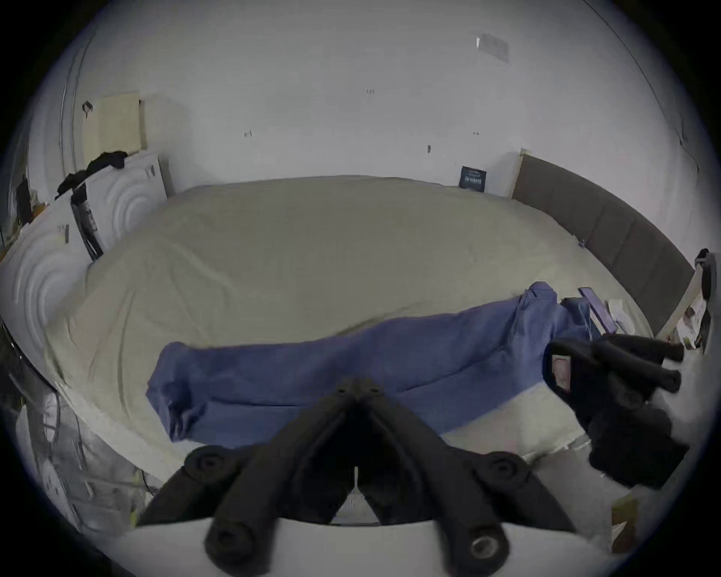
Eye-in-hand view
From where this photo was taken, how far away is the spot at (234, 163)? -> About 923 millimeters.
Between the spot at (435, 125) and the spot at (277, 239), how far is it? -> About 1038 millimeters.
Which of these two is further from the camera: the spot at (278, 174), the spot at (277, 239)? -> The spot at (278, 174).
